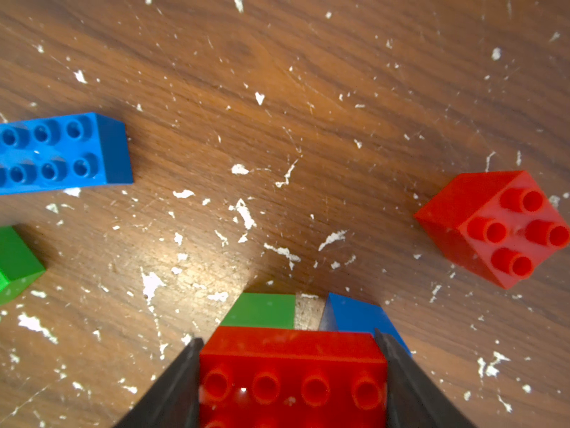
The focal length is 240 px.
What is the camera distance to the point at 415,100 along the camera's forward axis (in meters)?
0.123

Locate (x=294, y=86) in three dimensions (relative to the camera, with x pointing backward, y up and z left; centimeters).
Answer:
(-12.4, 6.1, -0.5)

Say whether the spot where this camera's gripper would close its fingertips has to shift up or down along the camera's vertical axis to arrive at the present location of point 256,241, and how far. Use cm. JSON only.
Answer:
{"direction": "up", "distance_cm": 3.7}

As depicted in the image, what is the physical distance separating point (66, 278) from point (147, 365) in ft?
0.225

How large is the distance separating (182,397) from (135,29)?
0.157 meters

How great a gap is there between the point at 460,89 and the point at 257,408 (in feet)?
0.517

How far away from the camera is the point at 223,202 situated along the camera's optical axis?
5.21 inches

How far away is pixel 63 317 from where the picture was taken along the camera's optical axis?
0.144m

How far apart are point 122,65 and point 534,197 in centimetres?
19.3

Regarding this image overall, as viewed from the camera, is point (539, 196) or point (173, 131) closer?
point (539, 196)

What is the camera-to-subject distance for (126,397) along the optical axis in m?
0.149

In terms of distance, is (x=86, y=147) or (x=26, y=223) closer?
(x=86, y=147)

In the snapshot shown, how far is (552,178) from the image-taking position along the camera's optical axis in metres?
0.125

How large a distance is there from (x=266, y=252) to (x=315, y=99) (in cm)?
8.1

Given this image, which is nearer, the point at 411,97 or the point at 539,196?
the point at 539,196

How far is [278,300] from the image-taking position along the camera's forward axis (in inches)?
5.00

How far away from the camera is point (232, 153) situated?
129 mm

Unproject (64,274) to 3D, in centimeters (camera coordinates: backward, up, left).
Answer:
(-14.1, -3.4, 13.1)

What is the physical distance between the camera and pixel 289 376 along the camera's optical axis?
0.075m

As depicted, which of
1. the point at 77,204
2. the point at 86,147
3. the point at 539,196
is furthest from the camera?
the point at 77,204

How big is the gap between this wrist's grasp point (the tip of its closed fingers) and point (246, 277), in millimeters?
50

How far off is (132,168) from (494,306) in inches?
8.38

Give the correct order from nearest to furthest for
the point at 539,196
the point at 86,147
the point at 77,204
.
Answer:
the point at 539,196 → the point at 86,147 → the point at 77,204

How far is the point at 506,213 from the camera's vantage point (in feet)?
0.299

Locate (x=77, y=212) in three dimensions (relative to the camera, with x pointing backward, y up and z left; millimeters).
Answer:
(-136, 1, 119)

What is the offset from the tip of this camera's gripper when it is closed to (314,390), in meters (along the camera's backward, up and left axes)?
(0.021, 0.001, -0.009)

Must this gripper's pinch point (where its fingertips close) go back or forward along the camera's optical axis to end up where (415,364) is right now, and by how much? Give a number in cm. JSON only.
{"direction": "back", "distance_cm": 1.7}
